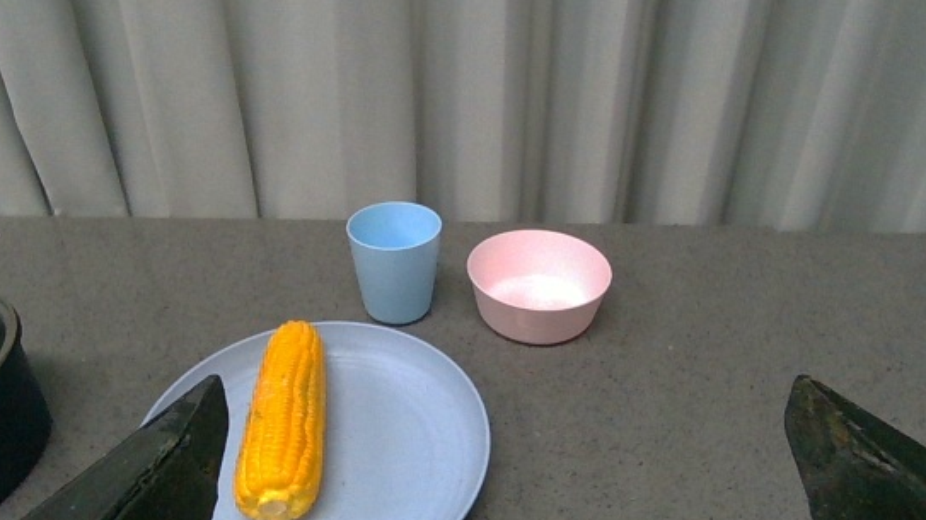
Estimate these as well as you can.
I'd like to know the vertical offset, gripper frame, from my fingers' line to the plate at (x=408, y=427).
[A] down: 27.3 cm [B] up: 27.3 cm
[A]
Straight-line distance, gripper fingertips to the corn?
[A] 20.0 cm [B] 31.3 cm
[B]
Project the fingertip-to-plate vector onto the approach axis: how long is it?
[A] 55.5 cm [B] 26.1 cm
[B]
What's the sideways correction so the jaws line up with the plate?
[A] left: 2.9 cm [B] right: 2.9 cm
[A]
